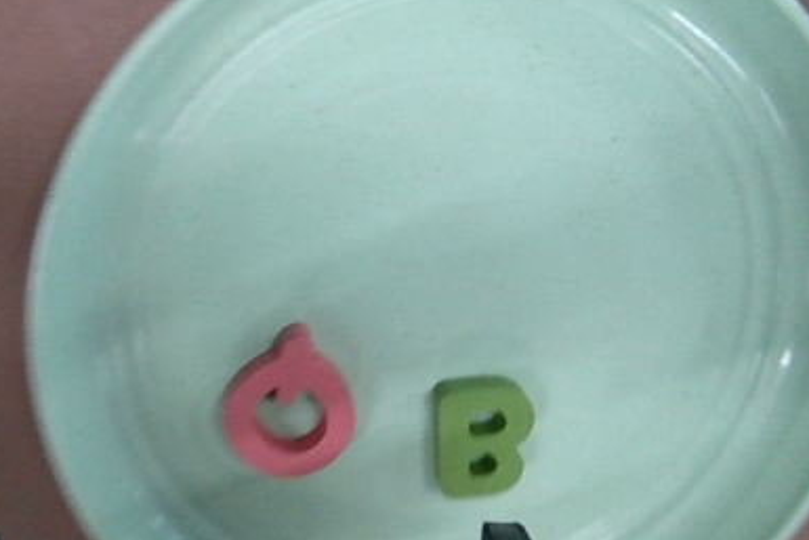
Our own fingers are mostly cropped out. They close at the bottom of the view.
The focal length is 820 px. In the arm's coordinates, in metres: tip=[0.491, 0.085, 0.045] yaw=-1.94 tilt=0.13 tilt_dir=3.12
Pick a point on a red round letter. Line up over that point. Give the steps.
Red round letter: at (291, 408)
Going straight down, the gripper lands at: (241, 441)
Error right in the image ≈ 0.013 m
Error up in the image ≈ 0.006 m
Image right, in the arm's axes = (cos(yaw), sin(yaw)) = (cos(-1.94), sin(-1.94)) = (-0.361, -0.933)
Image up, in the arm's axes = (-sin(yaw), cos(yaw)) = (0.933, -0.361)
Move = error right · image right + error up · image up = 0.013 · (-0.361, -0.933) + 0.006 · (0.933, -0.361) = (0.001, -0.014) m
Goal = tip + move = (0.491, 0.085) + (0.001, -0.014) = (0.492, 0.071) m
Length of the move = √(0.001² + (-0.014)²) = 0.014 m
Already lined up (within 0.02 m)? 0.014 < 0.02, so yes
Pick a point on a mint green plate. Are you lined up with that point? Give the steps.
Mint green plate: at (711, 112)
Going straight down, the gripper lands at: (241, 441)
Error right in the image ≈ 0.115 m
Error up in the image ≈ 0.080 m
Image right, in the arm's axes = (cos(yaw), sin(yaw)) = (cos(-1.94), sin(-1.94)) = (-0.361, -0.933)
Image up, in the arm's axes = (-sin(yaw), cos(yaw)) = (0.933, -0.361)
Move = error right · image right + error up · image up = 0.115 · (-0.361, -0.933) + 0.080 · (0.933, -0.361) = (0.033, -0.136) m
Goal = tip + move = (0.491, 0.085) + (0.033, -0.136) = (0.524, -0.051) m
Length of the move = √(0.033² + (-0.136)²) = 0.140 m
Lined up (within 0.02 m)? 0.140 ≥ 0.02, so no
